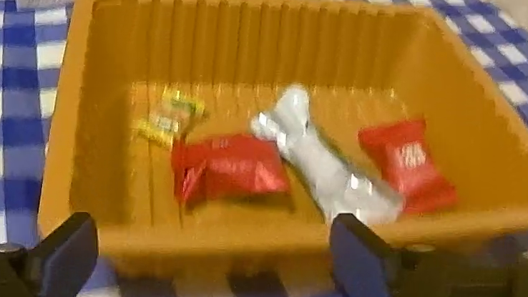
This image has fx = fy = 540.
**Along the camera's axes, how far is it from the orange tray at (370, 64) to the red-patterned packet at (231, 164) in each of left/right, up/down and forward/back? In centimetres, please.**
left: 11.1 / down: 6.1 / back: 10.8

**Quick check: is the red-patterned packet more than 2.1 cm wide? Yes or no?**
yes

